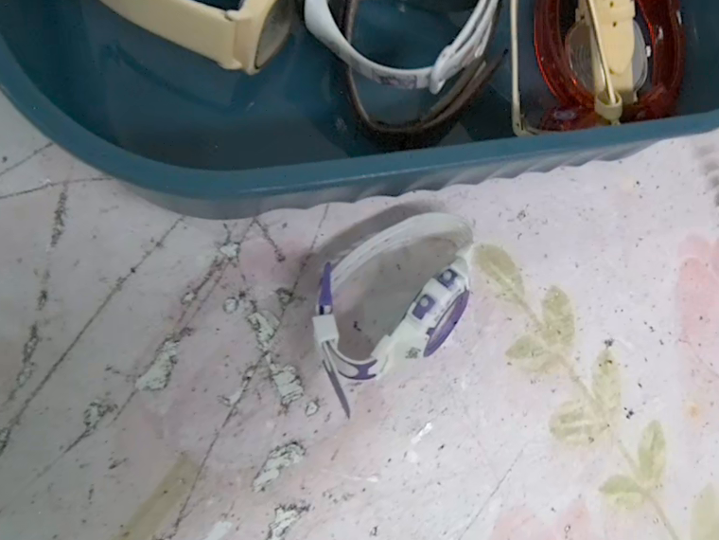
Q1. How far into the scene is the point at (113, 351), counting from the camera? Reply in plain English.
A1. The depth is 22.1 centimetres.

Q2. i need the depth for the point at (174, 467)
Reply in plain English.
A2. The depth is 21.6 centimetres.

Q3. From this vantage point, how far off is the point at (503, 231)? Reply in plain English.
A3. About 24.9 centimetres from the camera.

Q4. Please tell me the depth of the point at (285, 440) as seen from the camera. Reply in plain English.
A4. Approximately 22.2 centimetres.

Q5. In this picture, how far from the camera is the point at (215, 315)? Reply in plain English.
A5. 22.7 centimetres, roughly.

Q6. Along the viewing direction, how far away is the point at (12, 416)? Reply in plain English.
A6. 21.4 centimetres, roughly.

